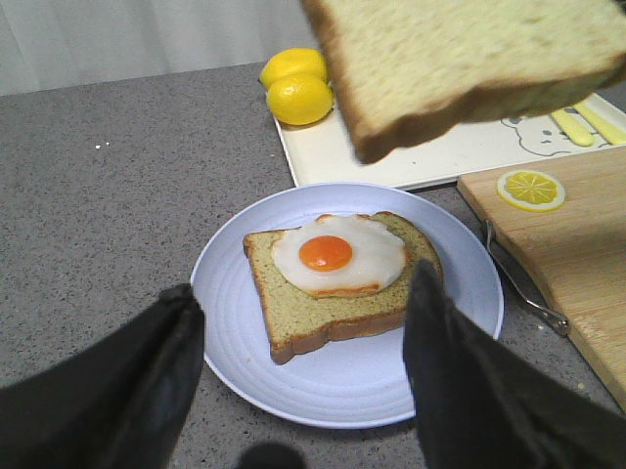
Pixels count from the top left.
Query: Kindly provide the distance between the egg-topped sandwich seen at <337, 278> and the blue plate seen at <245, 362>.
Result: 9 cm.
Query: I'd like the distance from the camera to pixel <327, 342>.
Result: 34 cm.
Query: please estimate depth for the blue plate seen at <245, 362>
Result: 32 cm.
Query: Of the two, pixel <224, 450> and the egg-topped sandwich seen at <337, 278>, which one is farther back?
Result: The egg-topped sandwich seen at <337, 278>.
Query: Pixel <101, 333> is how far from the camera?
Result: 36 cm.
